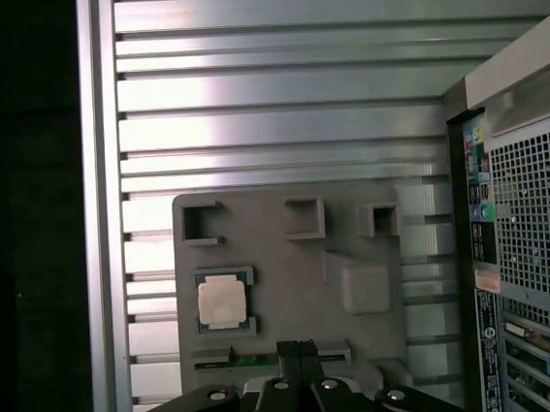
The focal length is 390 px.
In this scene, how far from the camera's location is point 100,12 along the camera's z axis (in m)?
0.382

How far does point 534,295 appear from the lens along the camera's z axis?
0.281 m

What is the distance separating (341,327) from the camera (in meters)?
0.370

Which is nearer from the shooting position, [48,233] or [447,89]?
[447,89]

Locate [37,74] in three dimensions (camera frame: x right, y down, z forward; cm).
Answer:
(-75.7, -42.0, 121.2)

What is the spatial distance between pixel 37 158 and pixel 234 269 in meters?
1.123

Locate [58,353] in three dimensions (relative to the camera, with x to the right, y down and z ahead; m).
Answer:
(-0.668, 0.455, 1.172)

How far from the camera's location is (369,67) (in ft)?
1.270

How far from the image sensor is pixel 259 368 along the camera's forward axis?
0.348 m

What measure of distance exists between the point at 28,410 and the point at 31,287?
0.374 metres

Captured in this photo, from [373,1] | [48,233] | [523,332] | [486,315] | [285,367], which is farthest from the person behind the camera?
[48,233]

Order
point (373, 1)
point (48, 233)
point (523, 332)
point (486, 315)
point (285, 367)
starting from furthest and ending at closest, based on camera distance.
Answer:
point (48, 233)
point (373, 1)
point (486, 315)
point (523, 332)
point (285, 367)

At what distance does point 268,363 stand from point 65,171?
110.4 centimetres

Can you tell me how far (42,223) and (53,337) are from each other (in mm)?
357

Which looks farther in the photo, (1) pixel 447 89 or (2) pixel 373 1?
(2) pixel 373 1

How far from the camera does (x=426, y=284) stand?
14.97 inches

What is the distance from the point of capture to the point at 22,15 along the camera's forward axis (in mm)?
1221

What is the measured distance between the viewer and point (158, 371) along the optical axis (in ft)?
1.217

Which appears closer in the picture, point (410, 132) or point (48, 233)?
point (410, 132)

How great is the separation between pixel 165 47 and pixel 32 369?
1208mm

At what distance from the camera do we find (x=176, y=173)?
380 mm

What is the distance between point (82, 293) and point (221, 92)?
1.041 metres

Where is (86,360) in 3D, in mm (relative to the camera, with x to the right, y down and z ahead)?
(-581, 476, 1173)
